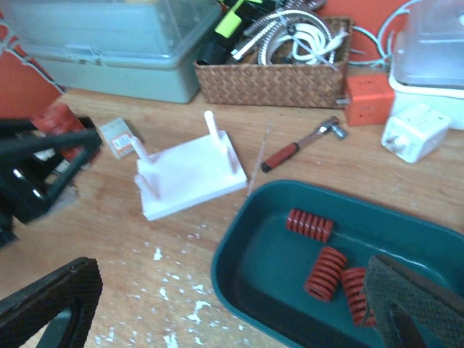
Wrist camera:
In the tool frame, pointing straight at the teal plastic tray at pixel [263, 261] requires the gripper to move down.
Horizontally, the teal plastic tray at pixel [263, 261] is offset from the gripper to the right.
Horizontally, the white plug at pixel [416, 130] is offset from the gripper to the right.
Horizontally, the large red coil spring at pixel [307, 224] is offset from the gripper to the right.
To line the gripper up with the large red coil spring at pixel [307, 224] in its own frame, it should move 8.8cm to the right and 13.5cm down.
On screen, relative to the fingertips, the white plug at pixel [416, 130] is higher.
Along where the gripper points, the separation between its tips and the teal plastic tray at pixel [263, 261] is 18.8cm.
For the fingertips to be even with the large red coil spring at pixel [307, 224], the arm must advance 20.5cm.
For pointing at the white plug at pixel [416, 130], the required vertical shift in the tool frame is down.
